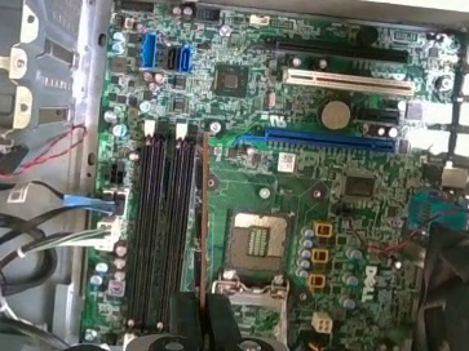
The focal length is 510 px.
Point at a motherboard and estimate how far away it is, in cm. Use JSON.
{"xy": [270, 141], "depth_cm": 35.8}
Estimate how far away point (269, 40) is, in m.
0.35
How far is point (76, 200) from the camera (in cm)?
34.4
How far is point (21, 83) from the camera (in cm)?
21.3
